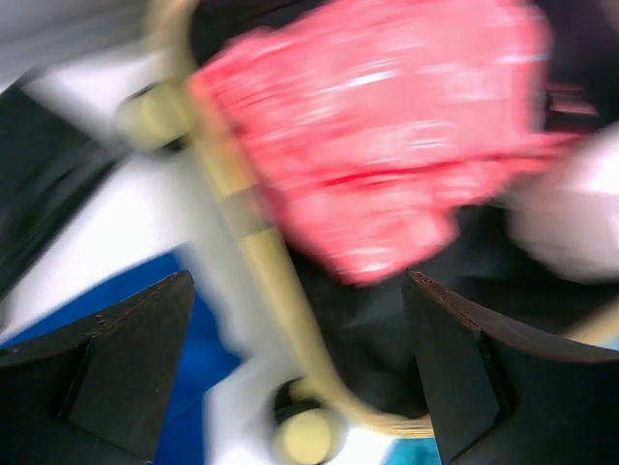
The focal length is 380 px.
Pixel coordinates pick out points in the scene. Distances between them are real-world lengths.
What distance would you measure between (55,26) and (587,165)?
539 mm

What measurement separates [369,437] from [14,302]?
339 mm

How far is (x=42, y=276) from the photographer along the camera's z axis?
339mm

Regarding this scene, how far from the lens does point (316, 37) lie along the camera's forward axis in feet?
1.002

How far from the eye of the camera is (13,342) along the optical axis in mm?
315

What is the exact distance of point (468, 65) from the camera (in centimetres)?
34.5

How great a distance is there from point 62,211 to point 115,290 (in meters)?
0.085

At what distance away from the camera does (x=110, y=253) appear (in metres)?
0.350

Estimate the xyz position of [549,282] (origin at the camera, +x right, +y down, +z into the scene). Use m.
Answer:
(0.214, 0.045, 0.340)

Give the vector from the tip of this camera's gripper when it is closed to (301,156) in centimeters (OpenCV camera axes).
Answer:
(-0.2, -7.4, 12.8)

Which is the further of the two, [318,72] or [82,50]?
[82,50]

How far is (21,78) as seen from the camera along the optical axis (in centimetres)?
37.1

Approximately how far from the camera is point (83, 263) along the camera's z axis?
34.5cm

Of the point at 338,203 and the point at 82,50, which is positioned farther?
the point at 82,50

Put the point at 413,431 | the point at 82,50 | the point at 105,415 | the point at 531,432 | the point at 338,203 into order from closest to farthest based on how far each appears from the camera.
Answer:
the point at 531,432, the point at 105,415, the point at 413,431, the point at 338,203, the point at 82,50

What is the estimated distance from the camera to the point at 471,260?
1.201ft

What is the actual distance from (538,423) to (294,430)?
26.1 centimetres

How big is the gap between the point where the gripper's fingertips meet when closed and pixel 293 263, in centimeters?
16.1

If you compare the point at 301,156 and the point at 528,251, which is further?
the point at 528,251

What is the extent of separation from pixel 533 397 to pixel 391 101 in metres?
0.288

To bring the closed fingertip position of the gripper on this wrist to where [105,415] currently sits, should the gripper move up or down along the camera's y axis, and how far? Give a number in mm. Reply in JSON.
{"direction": "down", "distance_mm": 24}

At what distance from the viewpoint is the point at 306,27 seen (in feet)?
1.152

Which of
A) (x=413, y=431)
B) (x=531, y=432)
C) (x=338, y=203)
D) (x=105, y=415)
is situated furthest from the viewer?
(x=338, y=203)

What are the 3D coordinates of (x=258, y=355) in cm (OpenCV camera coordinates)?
(-5.0, 11.3, 34.8)

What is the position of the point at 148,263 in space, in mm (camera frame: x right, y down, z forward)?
(-148, 29, 340)

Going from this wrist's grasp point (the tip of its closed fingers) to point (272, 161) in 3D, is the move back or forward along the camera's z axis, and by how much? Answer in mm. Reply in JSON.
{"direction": "forward", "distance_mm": 115}

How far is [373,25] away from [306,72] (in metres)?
0.096
